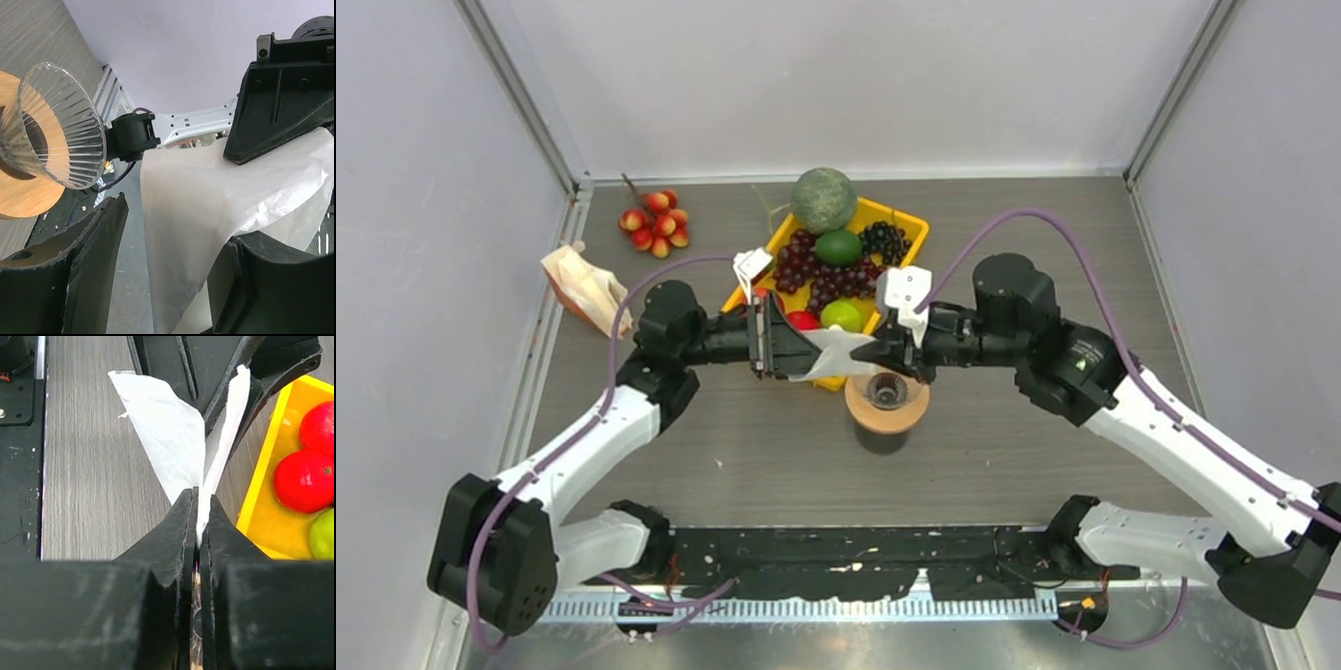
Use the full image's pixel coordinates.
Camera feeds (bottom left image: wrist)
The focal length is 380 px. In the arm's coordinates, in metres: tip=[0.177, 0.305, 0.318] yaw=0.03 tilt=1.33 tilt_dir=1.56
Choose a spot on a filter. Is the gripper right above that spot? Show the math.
Filter: pixel (170, 432)
Spot straight below the gripper: (157, 588)
Gap right in the image ≈ -0.012 m (measured in the arm's xy plane; from this camera angle, the point appears right of the landing spot)
Gap up in the image ≈ 0.032 m
Image right, in the arm's axes = (cos(yaw), sin(yaw)) = (cos(0.03), sin(0.03)) = (1.000, 0.030)
Image up, in the arm's axes = (-sin(yaw), cos(yaw)) = (-0.030, 1.000)
Move = gap right × image right + gap up × image up = -0.012 × (1.000, 0.030) + 0.032 × (-0.030, 1.000) = (-0.013, 0.032) m
Target = tip + move = (0.177, 0.305) + (-0.013, 0.032) = (0.164, 0.337) m
Length of the move = √((-0.013)² + 0.032²) = 0.035 m
Lined up (within 0.02 m)? 0.035 ≥ 0.02, so no
